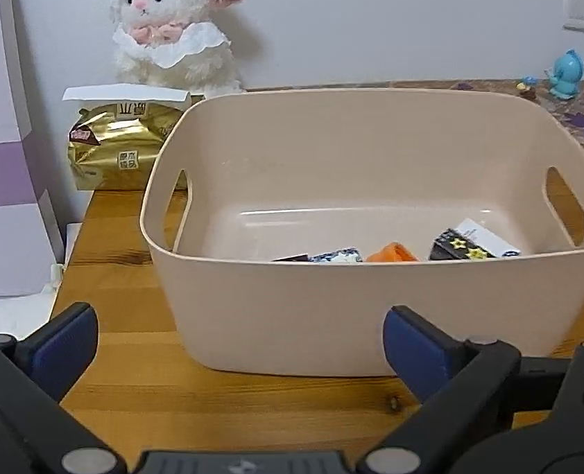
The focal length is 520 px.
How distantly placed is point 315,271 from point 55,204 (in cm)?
62.2

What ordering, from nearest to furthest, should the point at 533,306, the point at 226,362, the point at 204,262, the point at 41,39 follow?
1. the point at 204,262
2. the point at 533,306
3. the point at 226,362
4. the point at 41,39

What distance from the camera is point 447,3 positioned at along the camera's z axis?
2.137 feet

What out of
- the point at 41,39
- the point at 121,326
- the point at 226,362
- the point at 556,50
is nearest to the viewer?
the point at 226,362

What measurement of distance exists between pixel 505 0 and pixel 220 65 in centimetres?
43.1

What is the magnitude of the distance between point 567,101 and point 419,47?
24.0 cm

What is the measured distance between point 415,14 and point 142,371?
57.9 centimetres

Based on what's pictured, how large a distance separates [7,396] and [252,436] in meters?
0.26

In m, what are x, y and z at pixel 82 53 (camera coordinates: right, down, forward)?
(-0.286, -0.250, 0.639)

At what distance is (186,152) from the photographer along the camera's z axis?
15.34 inches

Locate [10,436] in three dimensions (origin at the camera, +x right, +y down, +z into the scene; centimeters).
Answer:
(-4.3, 3.2, 6.8)

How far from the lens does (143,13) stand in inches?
20.22

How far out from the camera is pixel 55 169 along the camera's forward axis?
0.72 meters

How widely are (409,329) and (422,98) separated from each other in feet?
1.07

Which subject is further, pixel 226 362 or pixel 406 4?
pixel 406 4

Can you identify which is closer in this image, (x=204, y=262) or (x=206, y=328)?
(x=204, y=262)

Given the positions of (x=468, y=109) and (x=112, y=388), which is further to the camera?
(x=468, y=109)

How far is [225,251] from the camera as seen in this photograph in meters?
0.44

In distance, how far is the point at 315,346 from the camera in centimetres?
31.0

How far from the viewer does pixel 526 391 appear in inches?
3.72

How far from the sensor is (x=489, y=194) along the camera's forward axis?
46.1 centimetres

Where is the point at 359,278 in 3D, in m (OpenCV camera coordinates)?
(0.034, 0.021, 0.262)

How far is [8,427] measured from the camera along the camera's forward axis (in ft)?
0.22
